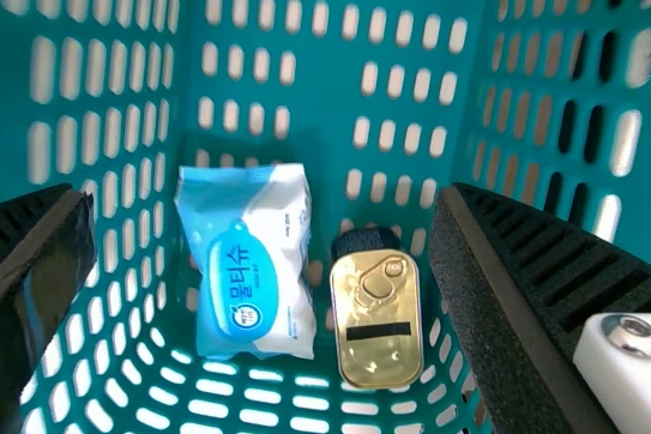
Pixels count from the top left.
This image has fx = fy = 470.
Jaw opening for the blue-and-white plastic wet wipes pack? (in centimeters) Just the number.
6.9
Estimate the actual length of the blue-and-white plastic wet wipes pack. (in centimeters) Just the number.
12.2
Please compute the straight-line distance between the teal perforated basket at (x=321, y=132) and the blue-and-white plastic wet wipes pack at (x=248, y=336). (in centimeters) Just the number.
14.4
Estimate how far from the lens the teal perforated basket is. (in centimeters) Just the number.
32.8
